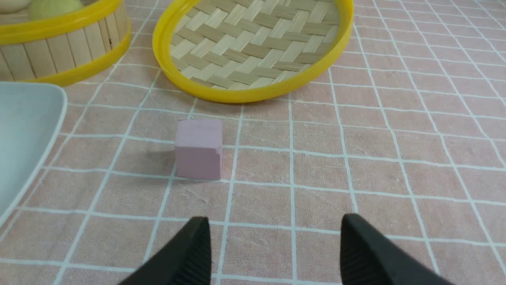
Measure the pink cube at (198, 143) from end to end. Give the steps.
True size ≈ 4.7 cm
Endpoints: (198, 119), (198, 179)
Size in the image = 179 - 119 = 60 px
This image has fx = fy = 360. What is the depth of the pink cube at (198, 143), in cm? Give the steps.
Depth = focal length * true size / size in the image = 360 * 4.7 / 60 = 28.2 cm
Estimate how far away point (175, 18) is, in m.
0.444
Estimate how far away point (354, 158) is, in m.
0.314
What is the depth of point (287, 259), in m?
0.240
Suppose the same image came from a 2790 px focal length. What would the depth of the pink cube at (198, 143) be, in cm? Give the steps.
Depth = focal length * true size / size in the image = 2790 * 4.7 / 60 = 218.6 cm
